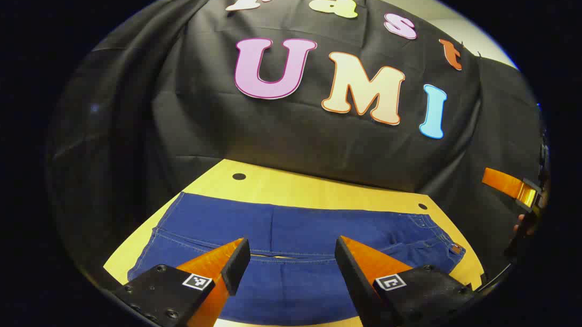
1. what depth is the spot at 327,49 at
Answer in cm. Digits only.
46.5
2. How far is the spot at 279,103 from me, looking through this camera, in cm? Digits only.
57.1
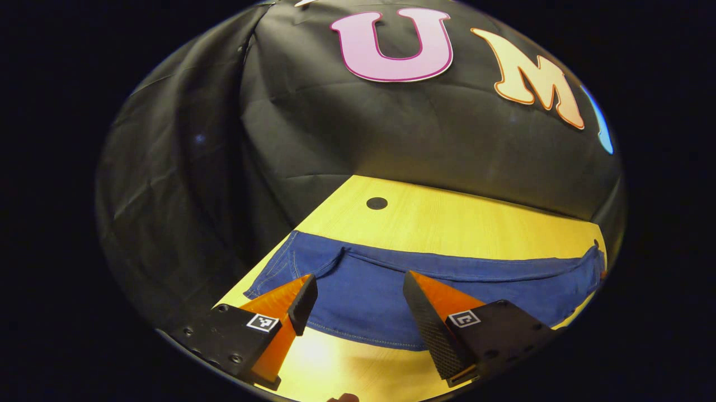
3. what depth is the spot at 269,320 at
Answer in cm. Digits only.
6.3
4. How far is the spot at 462,315 from me, looking through this camera, in cm? Digits only.
6.3
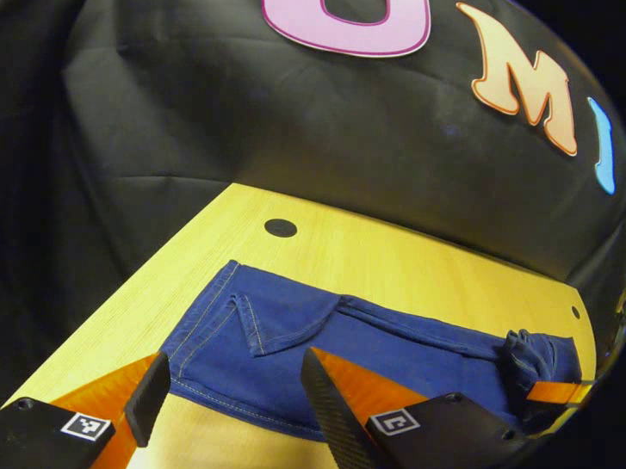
5. what depth is the spot at 405,411 at
Answer in cm. Digits only.
7.3
6. How far is the spot at 405,397 from me, looking through this camera, in cm? Digits only.
9.0
